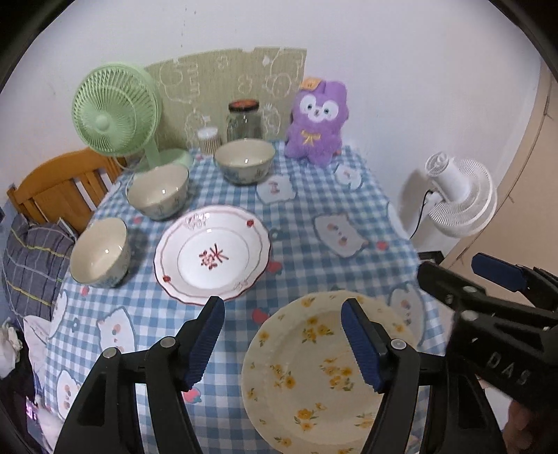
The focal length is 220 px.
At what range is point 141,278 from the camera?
0.29 metres

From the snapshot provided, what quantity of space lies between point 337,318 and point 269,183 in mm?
311

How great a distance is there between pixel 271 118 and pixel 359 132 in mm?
258

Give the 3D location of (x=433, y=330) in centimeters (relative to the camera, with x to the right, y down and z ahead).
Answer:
(23.4, 13.3, 25.0)

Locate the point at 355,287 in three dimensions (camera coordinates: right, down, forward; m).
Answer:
(0.108, 0.063, 0.297)

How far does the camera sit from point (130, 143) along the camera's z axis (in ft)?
1.01

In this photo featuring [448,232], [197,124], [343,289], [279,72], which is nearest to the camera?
[343,289]

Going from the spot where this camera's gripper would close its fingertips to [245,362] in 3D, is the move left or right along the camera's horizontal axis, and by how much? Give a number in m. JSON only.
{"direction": "left", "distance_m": 0.037}

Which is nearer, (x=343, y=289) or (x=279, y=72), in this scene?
(x=343, y=289)

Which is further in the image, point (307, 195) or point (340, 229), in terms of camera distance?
point (307, 195)

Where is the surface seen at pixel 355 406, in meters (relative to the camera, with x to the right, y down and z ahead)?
(0.085, 0.185, 0.183)

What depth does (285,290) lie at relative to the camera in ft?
0.96

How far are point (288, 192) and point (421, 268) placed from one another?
0.34 m

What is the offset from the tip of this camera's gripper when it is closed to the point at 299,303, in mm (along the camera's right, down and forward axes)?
(21, 33, 109)

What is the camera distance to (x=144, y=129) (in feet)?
0.99

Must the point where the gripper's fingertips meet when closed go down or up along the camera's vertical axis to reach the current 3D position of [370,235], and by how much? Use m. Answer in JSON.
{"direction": "up", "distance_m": 0.049}

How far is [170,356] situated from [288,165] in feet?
1.57

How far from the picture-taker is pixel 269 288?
29.4 cm

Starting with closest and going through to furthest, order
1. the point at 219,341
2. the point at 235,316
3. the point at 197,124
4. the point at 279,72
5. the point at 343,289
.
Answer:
1. the point at 219,341
2. the point at 235,316
3. the point at 343,289
4. the point at 279,72
5. the point at 197,124

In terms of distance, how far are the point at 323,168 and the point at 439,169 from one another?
352 mm

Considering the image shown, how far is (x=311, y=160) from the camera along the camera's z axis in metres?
0.49

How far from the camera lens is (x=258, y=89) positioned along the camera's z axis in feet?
1.43

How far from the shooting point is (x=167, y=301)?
271mm

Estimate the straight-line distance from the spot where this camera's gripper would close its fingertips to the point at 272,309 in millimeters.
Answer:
155

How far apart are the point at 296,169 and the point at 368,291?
309 millimetres

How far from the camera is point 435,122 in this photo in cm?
48.7
